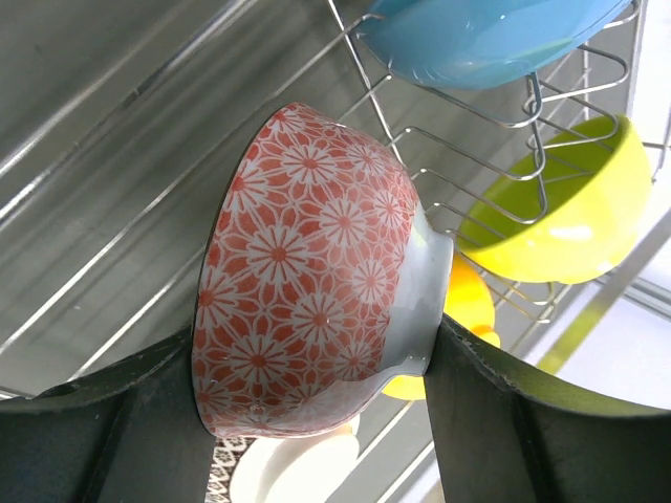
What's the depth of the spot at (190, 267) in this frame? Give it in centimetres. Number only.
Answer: 19.9
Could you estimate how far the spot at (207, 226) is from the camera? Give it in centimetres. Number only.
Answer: 19.5
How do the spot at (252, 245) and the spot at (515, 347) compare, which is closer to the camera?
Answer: spot at (252, 245)
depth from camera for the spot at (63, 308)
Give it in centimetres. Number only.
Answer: 17.3
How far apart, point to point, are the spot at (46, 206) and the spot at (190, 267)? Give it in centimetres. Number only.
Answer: 6.5
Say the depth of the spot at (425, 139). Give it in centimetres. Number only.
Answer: 25.2
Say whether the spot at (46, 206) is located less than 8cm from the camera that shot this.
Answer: Nope
